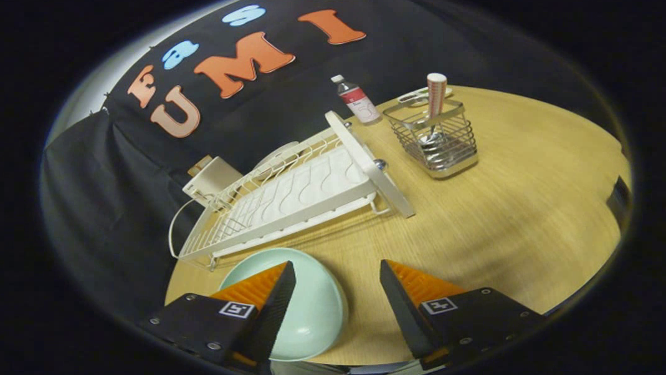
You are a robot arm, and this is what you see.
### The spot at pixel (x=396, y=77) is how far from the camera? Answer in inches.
24.5 inches

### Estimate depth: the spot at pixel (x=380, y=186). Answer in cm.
17.9 centimetres

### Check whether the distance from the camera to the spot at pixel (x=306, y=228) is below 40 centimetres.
Yes

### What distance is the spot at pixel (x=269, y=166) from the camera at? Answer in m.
0.450 metres

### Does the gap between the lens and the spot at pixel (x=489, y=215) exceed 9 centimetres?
Yes

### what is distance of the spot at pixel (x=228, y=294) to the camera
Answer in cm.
9.3 centimetres

